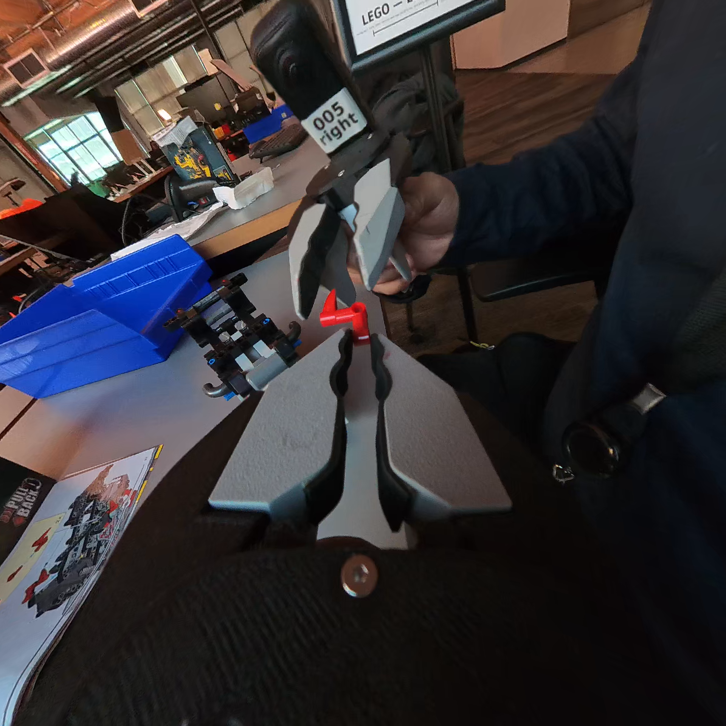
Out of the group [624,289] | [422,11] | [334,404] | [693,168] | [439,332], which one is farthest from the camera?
[439,332]

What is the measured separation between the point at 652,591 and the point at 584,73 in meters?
4.657

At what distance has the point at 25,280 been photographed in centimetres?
167.9

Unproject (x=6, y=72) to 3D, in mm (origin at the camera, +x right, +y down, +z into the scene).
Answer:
(-5580, -4545, 4764)

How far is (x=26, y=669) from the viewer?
17.6 centimetres

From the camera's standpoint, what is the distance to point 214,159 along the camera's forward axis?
727 millimetres

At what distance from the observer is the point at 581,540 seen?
2.30 inches

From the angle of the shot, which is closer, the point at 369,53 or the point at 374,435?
the point at 374,435

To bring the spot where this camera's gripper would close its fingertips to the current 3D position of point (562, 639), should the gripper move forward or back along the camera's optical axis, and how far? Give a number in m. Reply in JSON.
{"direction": "back", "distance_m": 0.109}

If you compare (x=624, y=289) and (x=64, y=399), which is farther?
(x=64, y=399)

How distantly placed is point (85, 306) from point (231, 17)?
23.521ft

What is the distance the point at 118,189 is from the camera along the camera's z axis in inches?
111.02

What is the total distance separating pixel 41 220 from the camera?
2.494ft

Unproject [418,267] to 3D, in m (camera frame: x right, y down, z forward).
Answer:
(0.050, -0.086, 0.276)

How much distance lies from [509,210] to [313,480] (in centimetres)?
30.5

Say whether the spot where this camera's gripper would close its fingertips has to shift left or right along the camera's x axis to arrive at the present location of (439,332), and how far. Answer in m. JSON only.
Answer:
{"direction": "right", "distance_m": 0.314}

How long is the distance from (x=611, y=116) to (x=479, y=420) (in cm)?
34.7

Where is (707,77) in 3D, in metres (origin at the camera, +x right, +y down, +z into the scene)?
(0.153, -0.127, 0.135)

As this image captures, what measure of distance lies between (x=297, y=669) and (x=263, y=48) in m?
0.268

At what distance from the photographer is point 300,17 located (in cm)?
16.8

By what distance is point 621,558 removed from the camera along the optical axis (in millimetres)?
155

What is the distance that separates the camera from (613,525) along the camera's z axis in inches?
6.31

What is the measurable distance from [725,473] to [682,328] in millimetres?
62

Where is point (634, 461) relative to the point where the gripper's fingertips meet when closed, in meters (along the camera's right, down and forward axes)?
(0.135, 0.064, -0.001)

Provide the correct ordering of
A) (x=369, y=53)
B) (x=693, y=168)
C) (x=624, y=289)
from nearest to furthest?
(x=693, y=168) → (x=624, y=289) → (x=369, y=53)

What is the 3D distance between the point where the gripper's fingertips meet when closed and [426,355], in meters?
0.242
